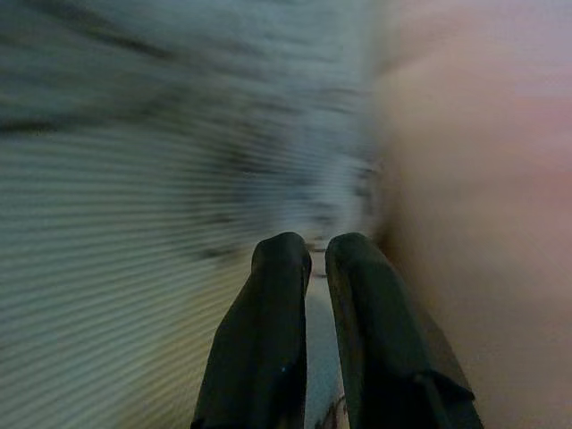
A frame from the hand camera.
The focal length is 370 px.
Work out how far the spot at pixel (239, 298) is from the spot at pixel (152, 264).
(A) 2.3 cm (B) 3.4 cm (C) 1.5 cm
B
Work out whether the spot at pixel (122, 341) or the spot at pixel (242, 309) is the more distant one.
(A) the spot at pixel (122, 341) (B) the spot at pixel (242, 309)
A
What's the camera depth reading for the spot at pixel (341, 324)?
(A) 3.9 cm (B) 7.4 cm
B
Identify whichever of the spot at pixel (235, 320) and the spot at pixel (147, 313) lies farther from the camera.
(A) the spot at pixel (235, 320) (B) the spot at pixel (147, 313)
B
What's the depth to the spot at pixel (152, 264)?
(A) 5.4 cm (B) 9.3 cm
B
